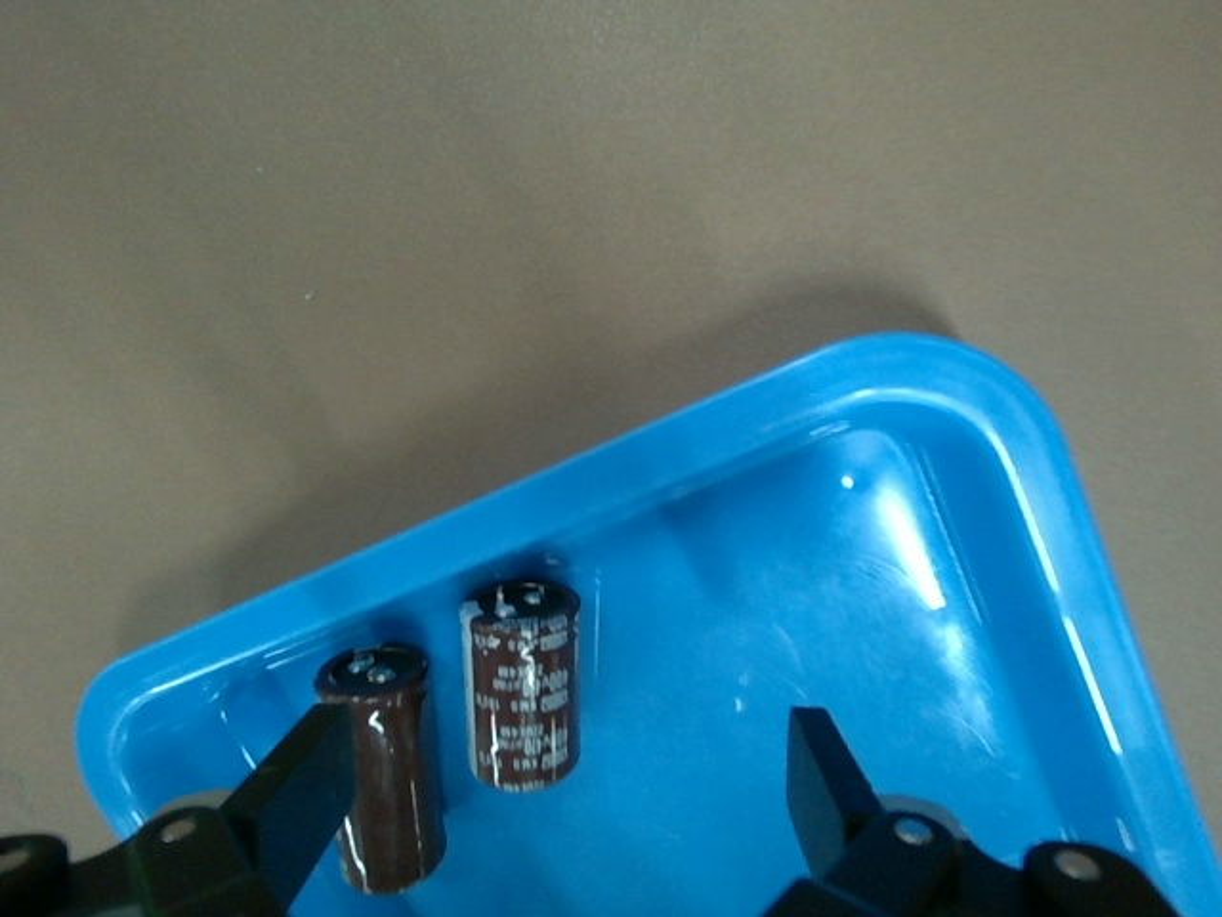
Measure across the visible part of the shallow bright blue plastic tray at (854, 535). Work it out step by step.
Real size ≈ 20.9 cm
Edges: (203, 623), (1127, 625)
Size in pixels = √((1127 - 203)² + (625 - 623)²) = 924 px
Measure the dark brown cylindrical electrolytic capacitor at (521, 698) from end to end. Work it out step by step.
Real size ≈ 5.1 cm
Edges: (521, 581), (521, 789)
Size in pixels = 789 - 581 = 208 px
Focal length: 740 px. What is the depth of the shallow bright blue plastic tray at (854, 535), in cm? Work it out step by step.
Depth = focal length × real size / size in pixels = 740 × 20.9 / 924 = 16.7 cm
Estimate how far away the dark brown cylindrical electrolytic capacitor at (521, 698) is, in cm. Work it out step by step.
Depth = focal length × real size / size in pixels = 740 × 5.1 / 208 = 18.1 cm
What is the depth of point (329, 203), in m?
0.18
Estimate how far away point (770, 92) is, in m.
0.16
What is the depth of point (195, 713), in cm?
21.7
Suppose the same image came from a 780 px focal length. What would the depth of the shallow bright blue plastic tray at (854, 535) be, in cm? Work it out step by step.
Depth = focal length × real size / size in pixels = 780 × 20.9 / 924 = 17.6 cm
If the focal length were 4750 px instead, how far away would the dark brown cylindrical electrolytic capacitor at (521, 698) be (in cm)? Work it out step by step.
Depth = focal length × real size / size in pixels = 4750 × 5.1 / 208 = 116.5 cm
